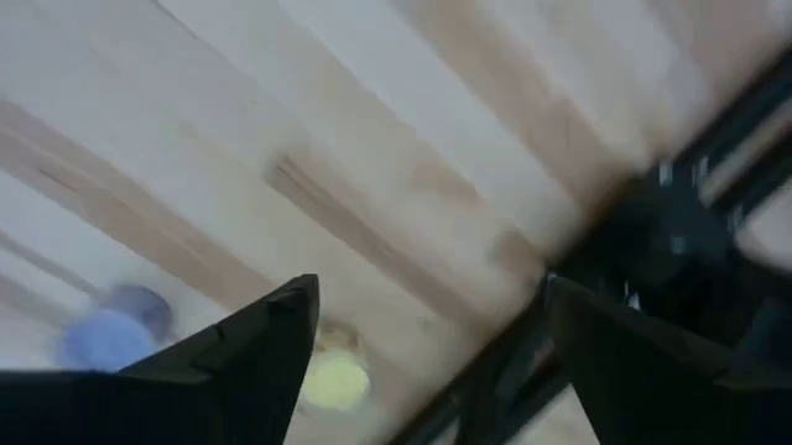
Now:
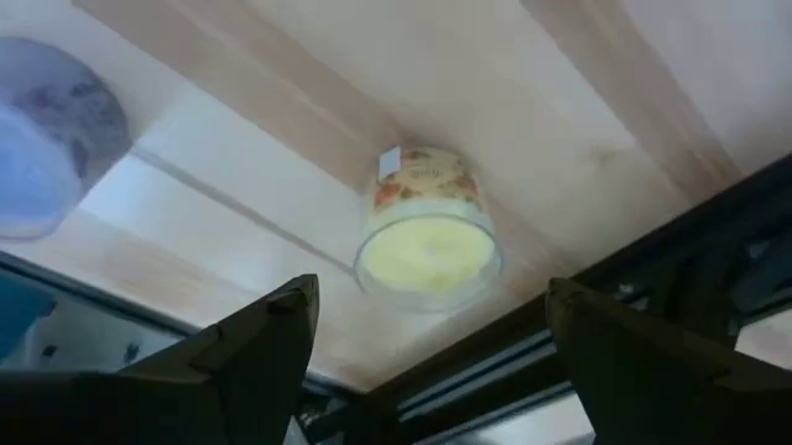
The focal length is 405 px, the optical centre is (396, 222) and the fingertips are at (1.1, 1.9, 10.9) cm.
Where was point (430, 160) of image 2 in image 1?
[334, 333]
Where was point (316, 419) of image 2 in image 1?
out of view
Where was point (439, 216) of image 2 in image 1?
[336, 361]
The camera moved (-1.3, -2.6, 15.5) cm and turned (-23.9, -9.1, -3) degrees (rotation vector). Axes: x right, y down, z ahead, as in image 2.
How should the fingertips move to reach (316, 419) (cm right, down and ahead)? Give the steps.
Same point in image 1: out of view, so can't triangulate
Depth by eye ~ 30.2 cm
Right of the camera ~ -6.1 cm
Down from the camera ~ 14.8 cm
From the fingertips = (right, down, depth) - fingertips = (-6.1, 14.8, 30.2) - (1.1, 1.9, 10.9) = (-7.2, 12.9, 19.3) cm
If I closed now, would that point be between the fingertips? no
